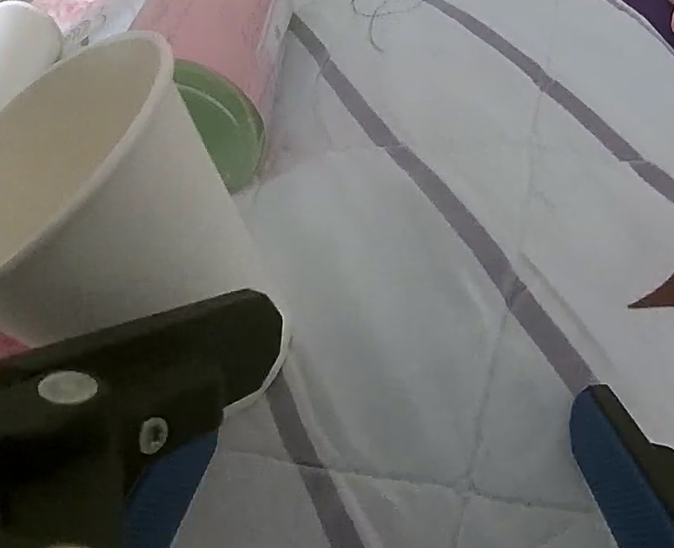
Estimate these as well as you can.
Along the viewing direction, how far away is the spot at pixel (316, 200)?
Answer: 7.0 inches
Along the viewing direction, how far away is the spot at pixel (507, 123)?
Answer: 6.7 inches
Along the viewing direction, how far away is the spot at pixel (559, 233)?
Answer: 5.5 inches
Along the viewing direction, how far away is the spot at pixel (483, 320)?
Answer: 5.3 inches
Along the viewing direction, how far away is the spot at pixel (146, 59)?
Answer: 4.0 inches
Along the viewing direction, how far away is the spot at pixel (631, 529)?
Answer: 2.9 inches
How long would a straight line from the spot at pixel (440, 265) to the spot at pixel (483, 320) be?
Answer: 0.8 inches
